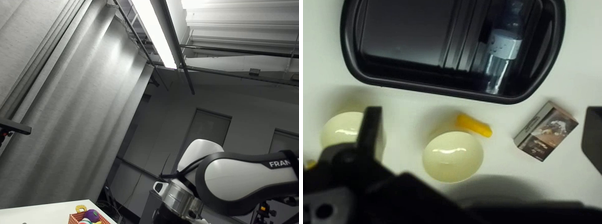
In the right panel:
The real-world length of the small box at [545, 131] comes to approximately 79 millimeters.
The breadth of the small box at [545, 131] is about 48 millimeters.
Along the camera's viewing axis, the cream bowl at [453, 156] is 505 millimeters out.
